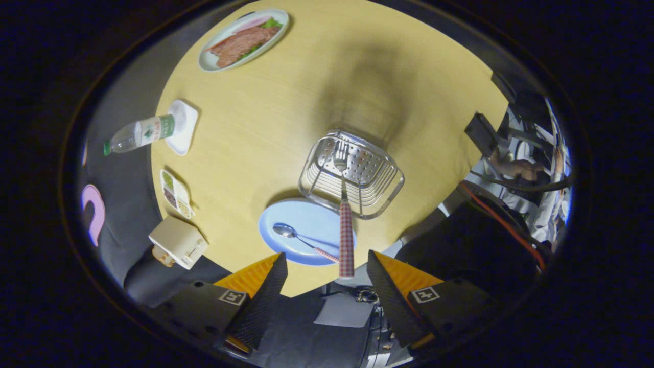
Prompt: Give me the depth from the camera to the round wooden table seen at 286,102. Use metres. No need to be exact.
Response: Around 0.22m

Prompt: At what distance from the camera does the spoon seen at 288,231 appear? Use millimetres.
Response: Around 332mm

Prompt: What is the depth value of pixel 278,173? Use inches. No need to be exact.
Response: Around 11in

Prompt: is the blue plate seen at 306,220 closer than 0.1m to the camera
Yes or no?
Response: No

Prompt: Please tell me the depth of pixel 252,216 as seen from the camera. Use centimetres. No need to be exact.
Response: Around 34cm

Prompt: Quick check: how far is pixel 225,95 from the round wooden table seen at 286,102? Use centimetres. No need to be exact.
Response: Around 14cm

